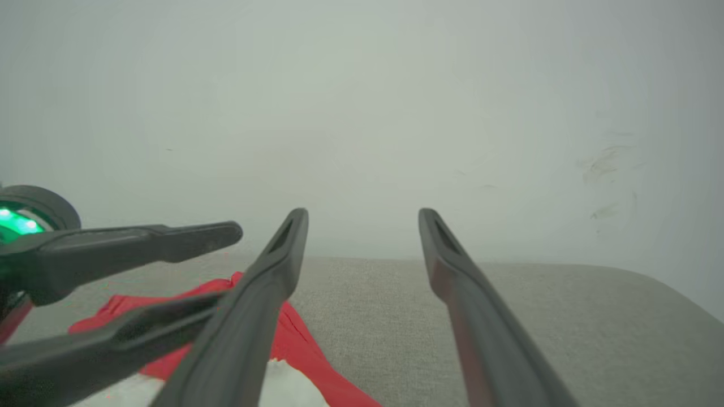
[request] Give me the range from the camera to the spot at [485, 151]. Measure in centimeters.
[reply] 50 cm
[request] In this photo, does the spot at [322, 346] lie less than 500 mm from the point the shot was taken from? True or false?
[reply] true
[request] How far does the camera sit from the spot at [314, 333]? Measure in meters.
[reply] 0.28 m
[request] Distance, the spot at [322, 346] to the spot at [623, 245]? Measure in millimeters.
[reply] 607 mm
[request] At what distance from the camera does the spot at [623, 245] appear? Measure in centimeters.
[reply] 52 cm
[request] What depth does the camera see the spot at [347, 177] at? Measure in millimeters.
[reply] 557 mm
